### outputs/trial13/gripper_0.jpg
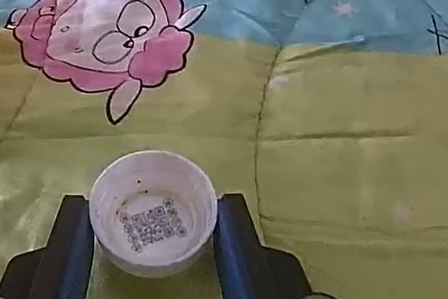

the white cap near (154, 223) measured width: 0.03 m.
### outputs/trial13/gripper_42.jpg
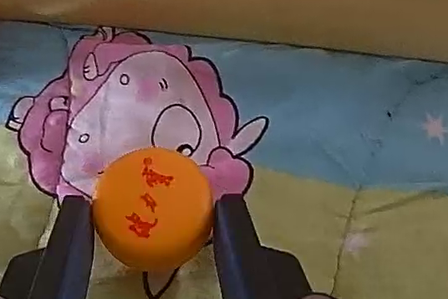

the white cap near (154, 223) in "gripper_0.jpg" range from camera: 0.12 m.
